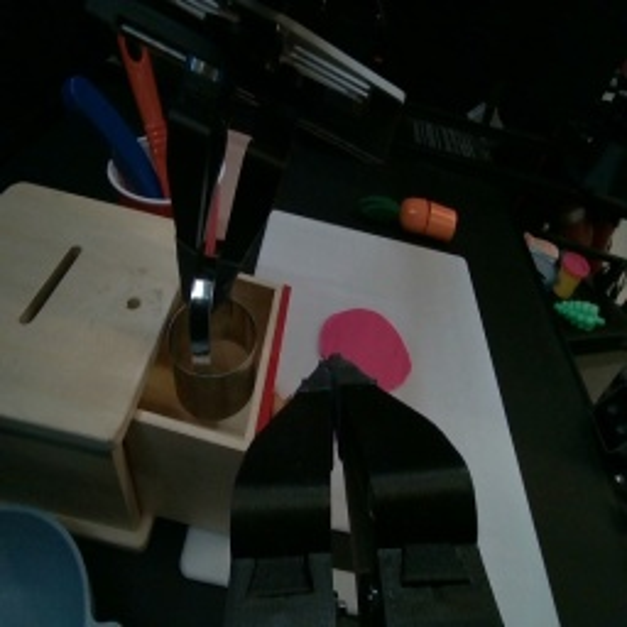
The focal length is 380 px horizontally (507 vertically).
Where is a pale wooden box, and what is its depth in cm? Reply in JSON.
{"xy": [74, 314], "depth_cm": 20.6}
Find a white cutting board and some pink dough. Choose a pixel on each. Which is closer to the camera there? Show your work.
White cutting board: pixel (503, 481), depth ≈ 29.3 cm
Pink dough: pixel (363, 344), depth ≈ 34.3 cm
Depths: 29.3 < 34.3
Answer: white cutting board
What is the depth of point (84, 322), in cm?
20.4
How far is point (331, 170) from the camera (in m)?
0.518
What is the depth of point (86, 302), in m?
0.212
